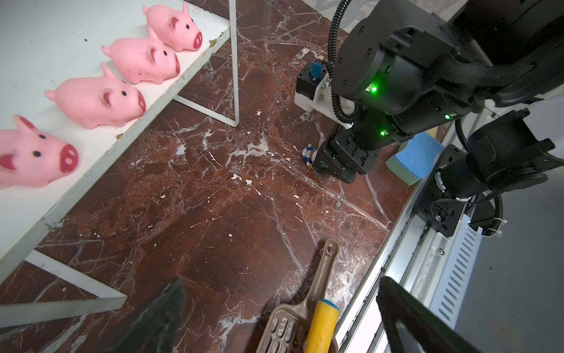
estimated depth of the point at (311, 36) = 53.8 centimetres
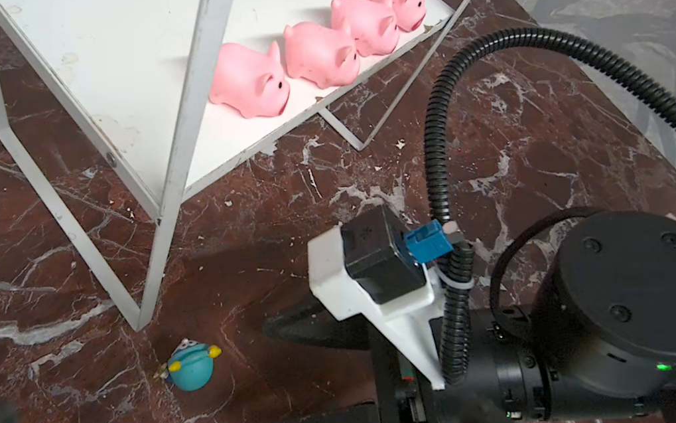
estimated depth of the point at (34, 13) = 20.3 centimetres
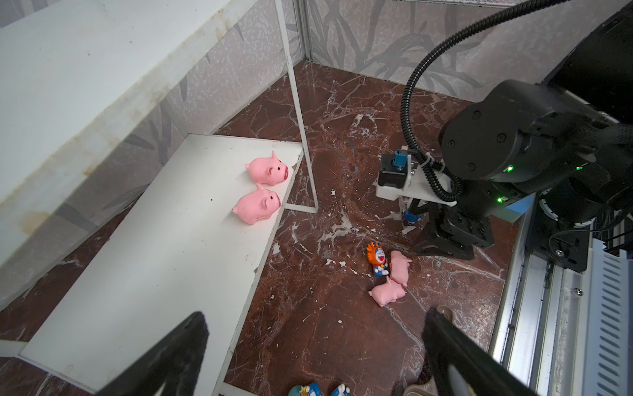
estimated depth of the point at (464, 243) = 26.6 centimetres
